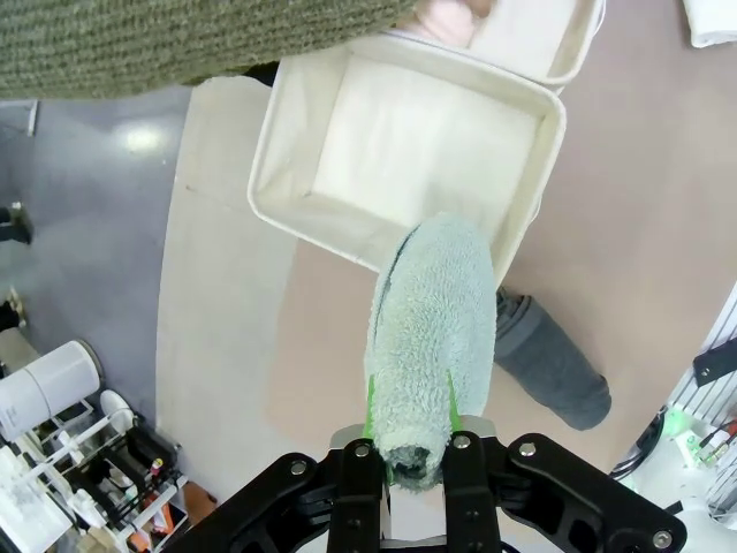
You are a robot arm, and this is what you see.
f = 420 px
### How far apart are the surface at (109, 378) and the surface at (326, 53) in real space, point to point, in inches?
111.0 in

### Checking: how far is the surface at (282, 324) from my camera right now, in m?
Roughly 0.648 m.

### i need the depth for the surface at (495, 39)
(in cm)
Estimated at 42.3 cm.

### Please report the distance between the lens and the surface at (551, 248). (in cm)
Close to 48.2 cm.

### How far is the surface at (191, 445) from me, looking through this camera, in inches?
I'd say 90.8 in.

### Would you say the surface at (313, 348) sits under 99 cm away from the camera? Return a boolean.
True

